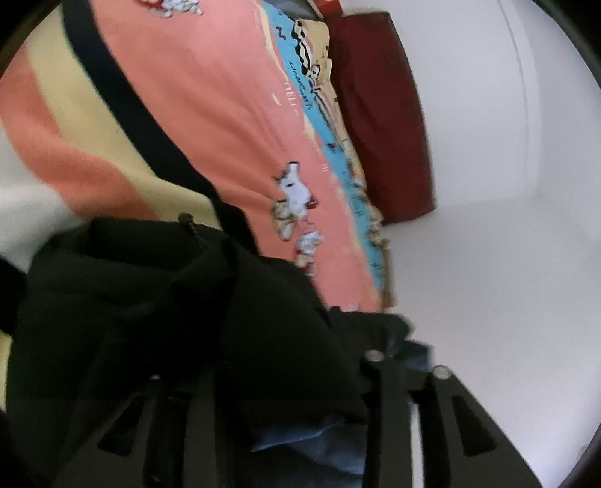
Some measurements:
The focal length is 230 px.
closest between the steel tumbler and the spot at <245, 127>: not found
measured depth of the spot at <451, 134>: 117.0 centimetres
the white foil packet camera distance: not in frame
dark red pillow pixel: <379, 120>
